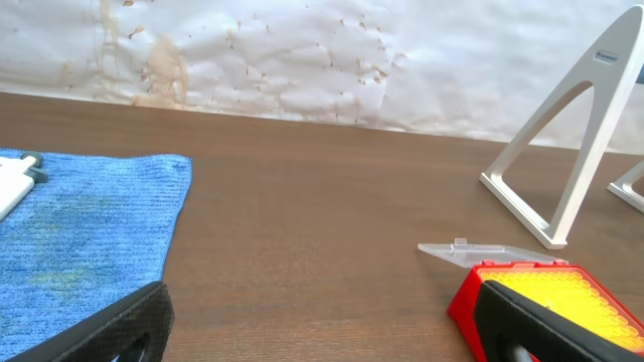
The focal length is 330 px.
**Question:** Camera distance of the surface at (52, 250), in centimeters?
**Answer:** Roughly 28.7 cm

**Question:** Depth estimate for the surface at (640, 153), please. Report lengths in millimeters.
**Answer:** Roughly 829 mm

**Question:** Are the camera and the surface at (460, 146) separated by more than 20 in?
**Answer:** Yes

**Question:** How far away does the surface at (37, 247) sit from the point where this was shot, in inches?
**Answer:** Roughly 11.3 in

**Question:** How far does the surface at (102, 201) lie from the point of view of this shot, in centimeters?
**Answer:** Roughly 34.9 cm

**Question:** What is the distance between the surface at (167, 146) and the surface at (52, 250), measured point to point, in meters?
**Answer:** Roughly 0.217 m

